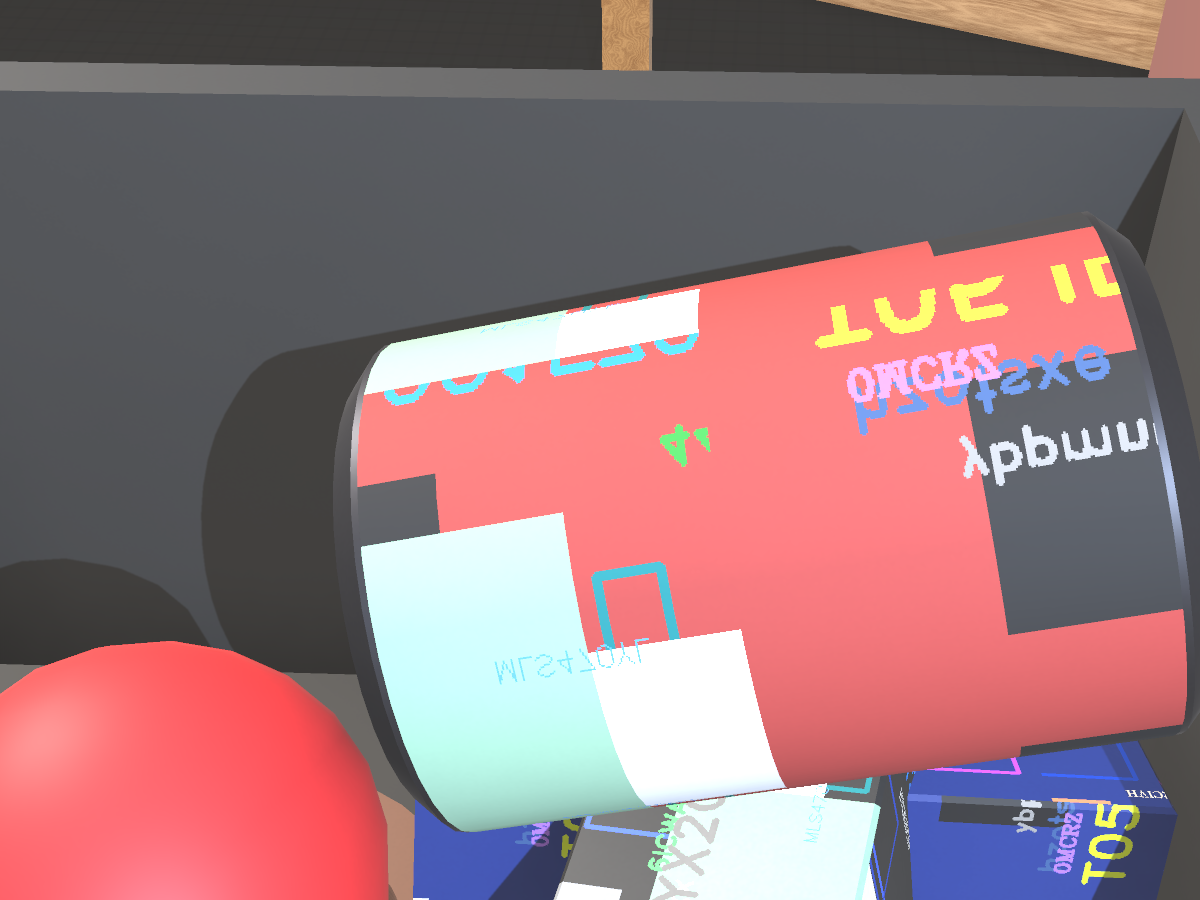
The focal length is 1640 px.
The can at x=776, y=530 sits 8.0 inches from the camera.
The direct distance between the can at x=776, y=530 and the surface at x=615, y=213 works out to 5.5 inches.
As the crow flies, the surface at x=3, y=612 to the surface at x=288, y=173 is 6.2 inches.
The segment joining the surface at x=283, y=726 and the surface at x=1062, y=650 has a length of 3.8 inches.
Measured from the camera, the farther of the surface at x=742, y=777 and the surface at x=3, y=612 is the surface at x=3, y=612.
Comparing the surface at x=283, y=726 and the surface at x=288, y=173, the more distant object is the surface at x=288, y=173.
